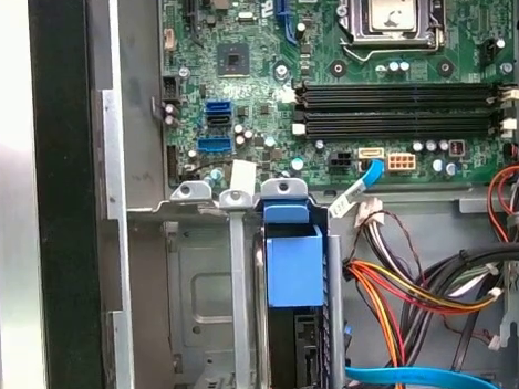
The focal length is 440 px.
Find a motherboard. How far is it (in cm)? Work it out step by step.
Pixel: (309, 76)
Endpoints: (163, 81), (512, 81)
Size in the image = 512 − 163 = 349 px
Physical size ≈ 24.4 cm
Distance from the camera = focal length × physical size / size in the image = 440 × 24.4 / 349 = 30.8 cm
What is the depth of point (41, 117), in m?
0.144
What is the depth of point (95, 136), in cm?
14.7
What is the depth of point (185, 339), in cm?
31.9
